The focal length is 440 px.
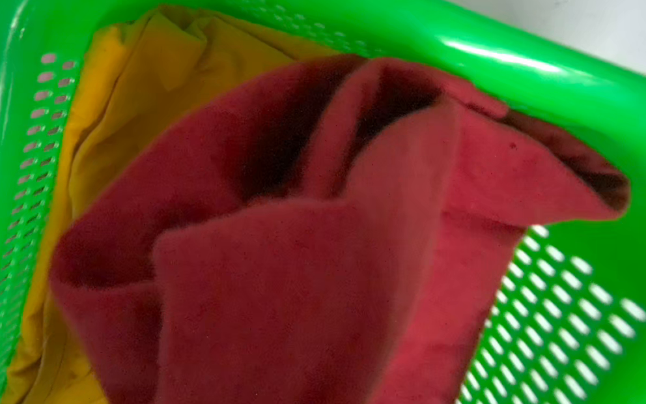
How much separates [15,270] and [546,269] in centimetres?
24.2

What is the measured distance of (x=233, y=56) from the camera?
19.8 centimetres

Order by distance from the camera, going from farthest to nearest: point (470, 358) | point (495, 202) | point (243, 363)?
point (470, 358) > point (495, 202) > point (243, 363)

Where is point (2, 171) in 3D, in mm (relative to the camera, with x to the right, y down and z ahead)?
(-127, -10, 151)

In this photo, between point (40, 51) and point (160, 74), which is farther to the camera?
point (160, 74)

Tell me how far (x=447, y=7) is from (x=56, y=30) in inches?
5.38

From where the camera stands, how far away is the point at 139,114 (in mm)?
195

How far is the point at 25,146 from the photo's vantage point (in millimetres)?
161

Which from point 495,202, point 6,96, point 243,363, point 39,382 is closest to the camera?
point 243,363

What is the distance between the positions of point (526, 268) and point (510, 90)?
10.5 centimetres

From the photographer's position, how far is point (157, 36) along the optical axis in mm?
182

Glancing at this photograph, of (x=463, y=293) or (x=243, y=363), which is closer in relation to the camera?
(x=243, y=363)

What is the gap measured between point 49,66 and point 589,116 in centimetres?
18.8

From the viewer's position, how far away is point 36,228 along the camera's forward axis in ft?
0.649

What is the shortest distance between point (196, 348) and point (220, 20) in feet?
0.519

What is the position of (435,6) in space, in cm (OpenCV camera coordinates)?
(3.2, -5.3, 13.2)

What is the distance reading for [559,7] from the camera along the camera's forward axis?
22.8 cm

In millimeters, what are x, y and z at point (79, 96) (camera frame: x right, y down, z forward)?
(-113, -45, 181)

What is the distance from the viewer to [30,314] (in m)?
0.223

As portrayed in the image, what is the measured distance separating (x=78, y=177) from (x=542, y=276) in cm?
21.5

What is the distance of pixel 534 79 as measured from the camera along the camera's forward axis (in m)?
0.143

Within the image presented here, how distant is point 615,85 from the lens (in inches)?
5.70

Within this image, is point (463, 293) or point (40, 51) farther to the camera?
point (463, 293)
